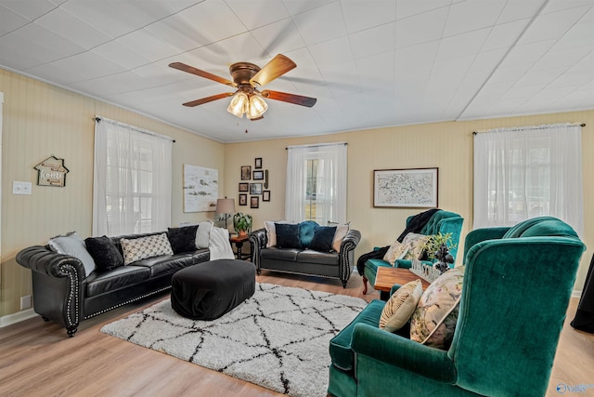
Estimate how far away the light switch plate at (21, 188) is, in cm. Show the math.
Opposite edges: (12, 188), (31, 188)
Actual size ≈ 20.0 cm
Size in pixels = 31 − 12 = 19 px
Focal length ≈ 260 px
Depth = focal length × actual size ÷ size in pixels = 260 × 20.0 ÷ 19 = 273.7 cm
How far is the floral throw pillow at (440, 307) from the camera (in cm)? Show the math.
Opposite edges: (460, 265), (441, 349)
Actual size ≈ 39.2 cm
Size in pixels = √((460 − 441)² + (349 − 265)²) = 86 px
Depth = focal length × actual size ÷ size in pixels = 260 × 39.2 ÷ 86 = 118.5 cm
